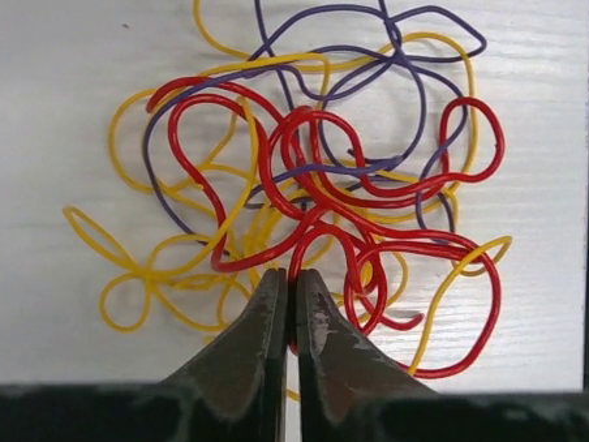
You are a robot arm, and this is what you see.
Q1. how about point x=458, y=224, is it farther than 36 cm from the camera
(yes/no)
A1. No.

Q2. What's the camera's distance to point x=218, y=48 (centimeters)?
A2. 19.8 cm.

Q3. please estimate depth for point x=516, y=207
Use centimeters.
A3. 21.1 cm.

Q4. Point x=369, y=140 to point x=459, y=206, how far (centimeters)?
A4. 4.2 cm.

